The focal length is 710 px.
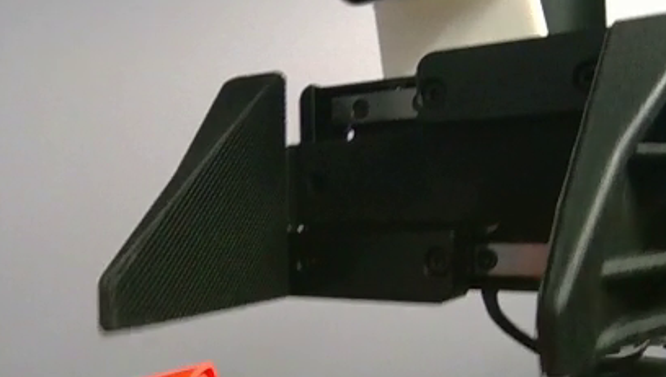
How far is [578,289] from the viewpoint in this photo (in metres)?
0.113

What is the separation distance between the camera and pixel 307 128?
0.216 metres

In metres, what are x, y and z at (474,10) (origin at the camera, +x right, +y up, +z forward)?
(0.038, 0.048, 0.195)

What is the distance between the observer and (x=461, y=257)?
0.186 metres

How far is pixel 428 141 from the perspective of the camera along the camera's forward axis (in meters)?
0.193

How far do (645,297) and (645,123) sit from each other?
3.4 cm

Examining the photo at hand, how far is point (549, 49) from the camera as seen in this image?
0.568 feet

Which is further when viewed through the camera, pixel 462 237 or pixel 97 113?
pixel 97 113

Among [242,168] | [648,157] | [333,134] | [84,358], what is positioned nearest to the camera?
[648,157]

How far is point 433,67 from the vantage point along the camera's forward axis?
188 millimetres

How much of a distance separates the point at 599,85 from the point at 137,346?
755 mm

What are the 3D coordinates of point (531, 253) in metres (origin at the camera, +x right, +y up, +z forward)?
(0.048, -0.016, 0.177)

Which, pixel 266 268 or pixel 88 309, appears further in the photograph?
pixel 88 309

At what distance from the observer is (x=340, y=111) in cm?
21.7

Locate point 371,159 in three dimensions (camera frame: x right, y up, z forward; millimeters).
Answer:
(10, 8, 201)

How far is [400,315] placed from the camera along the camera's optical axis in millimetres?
765

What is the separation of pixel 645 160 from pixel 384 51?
88 millimetres

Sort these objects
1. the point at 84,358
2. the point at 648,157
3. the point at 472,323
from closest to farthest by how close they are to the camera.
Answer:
1. the point at 648,157
2. the point at 472,323
3. the point at 84,358

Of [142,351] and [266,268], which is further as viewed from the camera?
[142,351]

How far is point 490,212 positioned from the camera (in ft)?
0.602

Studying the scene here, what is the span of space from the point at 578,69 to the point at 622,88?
2.9 centimetres

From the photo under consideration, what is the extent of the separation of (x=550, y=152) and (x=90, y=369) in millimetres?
763

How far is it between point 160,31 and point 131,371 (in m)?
0.403
